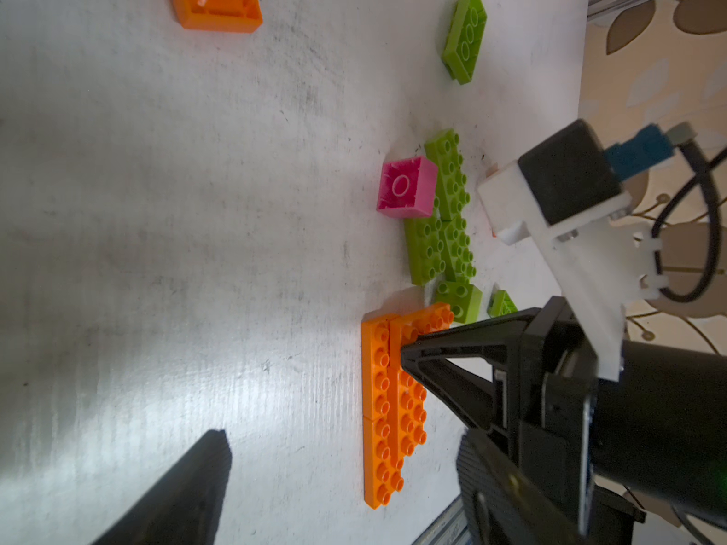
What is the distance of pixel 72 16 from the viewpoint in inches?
3.69

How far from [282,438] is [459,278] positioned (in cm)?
19.1

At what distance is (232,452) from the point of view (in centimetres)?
14.7

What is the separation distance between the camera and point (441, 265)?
25.4 cm

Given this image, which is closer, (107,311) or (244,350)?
(107,311)

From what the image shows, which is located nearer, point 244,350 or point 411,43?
point 244,350

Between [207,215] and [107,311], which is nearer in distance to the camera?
[107,311]

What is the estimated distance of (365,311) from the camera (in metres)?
0.209

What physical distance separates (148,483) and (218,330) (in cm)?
6.2

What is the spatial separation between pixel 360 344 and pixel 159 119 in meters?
0.157

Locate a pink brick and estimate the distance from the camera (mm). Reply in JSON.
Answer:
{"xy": [406, 187], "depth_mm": 196}

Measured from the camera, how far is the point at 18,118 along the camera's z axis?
3.42 inches

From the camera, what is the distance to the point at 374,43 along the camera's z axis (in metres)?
0.194

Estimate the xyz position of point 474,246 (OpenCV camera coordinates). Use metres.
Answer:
(0.111, -0.024, 0.320)

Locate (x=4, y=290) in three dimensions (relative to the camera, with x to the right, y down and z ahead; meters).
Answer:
(-0.110, 0.005, 0.087)

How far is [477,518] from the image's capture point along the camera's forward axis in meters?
0.086

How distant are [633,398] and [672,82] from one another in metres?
0.717

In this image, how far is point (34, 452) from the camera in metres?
0.095
